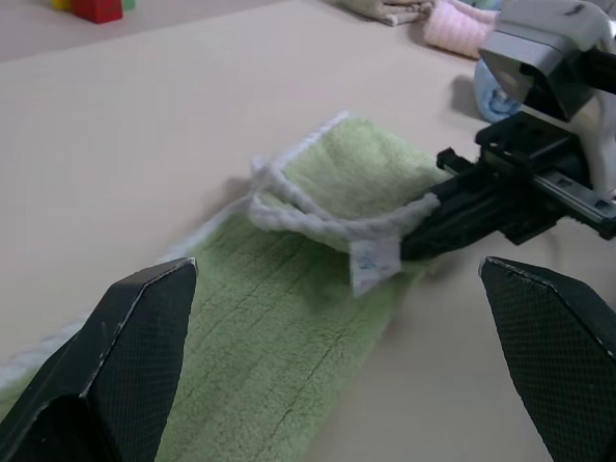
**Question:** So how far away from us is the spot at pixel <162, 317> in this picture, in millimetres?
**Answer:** around 78 millimetres

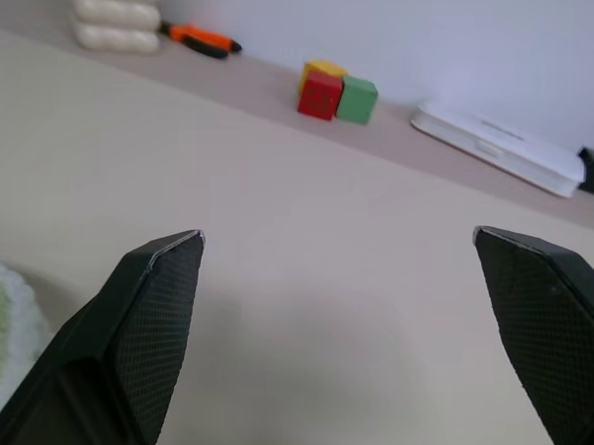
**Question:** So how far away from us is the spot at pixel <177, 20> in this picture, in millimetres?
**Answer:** around 545 millimetres

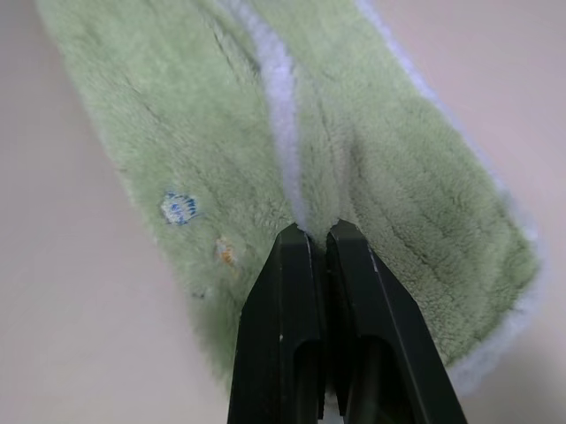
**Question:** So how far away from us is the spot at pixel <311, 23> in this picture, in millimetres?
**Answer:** around 128 millimetres

